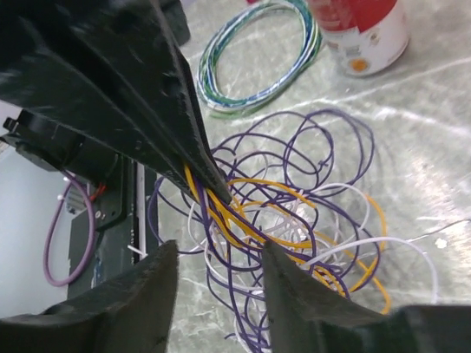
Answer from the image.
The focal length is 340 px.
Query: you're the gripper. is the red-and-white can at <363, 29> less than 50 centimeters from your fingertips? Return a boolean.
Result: true
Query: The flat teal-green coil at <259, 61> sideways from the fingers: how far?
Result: 3.7 centimeters to the right
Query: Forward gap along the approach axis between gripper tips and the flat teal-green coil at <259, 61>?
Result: approximately 31.4 centimeters
